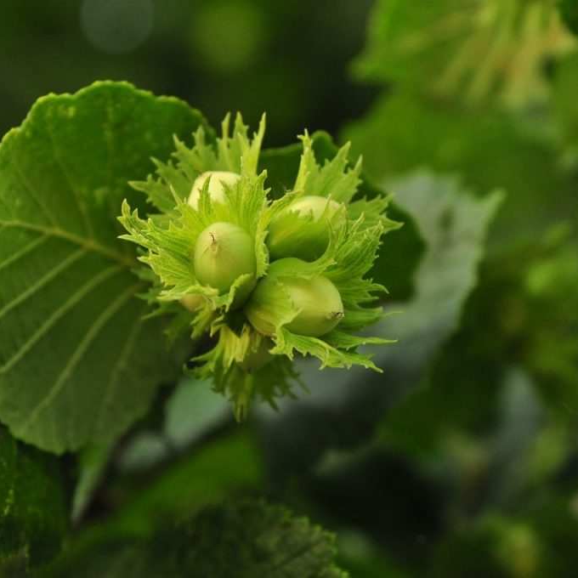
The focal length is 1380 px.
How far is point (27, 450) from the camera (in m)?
0.274
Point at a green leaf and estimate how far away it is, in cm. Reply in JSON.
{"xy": [58, 268], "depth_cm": 28.2}
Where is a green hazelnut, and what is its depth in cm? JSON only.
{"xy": [294, 300], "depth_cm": 23.7}
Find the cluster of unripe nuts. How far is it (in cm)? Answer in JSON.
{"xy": [283, 267], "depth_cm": 24.2}
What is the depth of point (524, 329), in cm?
36.1
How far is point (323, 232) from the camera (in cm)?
24.4
